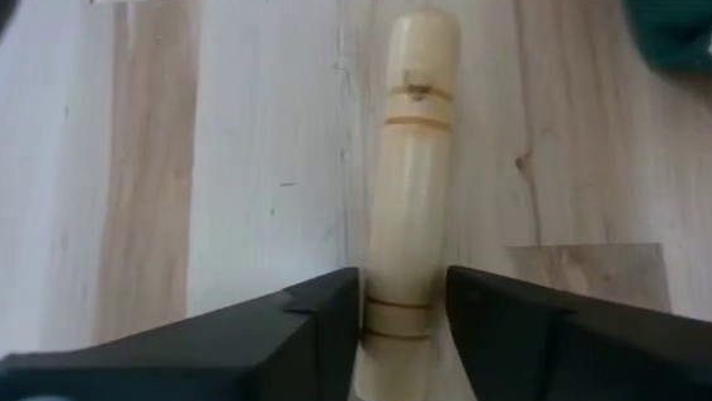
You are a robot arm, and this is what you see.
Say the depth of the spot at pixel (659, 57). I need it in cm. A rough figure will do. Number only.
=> 12
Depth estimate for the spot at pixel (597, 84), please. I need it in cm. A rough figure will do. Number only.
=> 12
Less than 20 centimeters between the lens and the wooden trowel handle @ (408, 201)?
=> yes
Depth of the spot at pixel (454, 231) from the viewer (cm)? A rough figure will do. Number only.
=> 11
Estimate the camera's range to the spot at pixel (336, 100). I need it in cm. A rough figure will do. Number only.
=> 13
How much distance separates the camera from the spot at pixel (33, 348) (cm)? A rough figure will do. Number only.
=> 12
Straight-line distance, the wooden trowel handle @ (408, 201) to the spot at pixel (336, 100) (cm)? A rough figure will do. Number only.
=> 4
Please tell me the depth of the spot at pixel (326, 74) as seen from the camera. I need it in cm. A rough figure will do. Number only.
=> 13
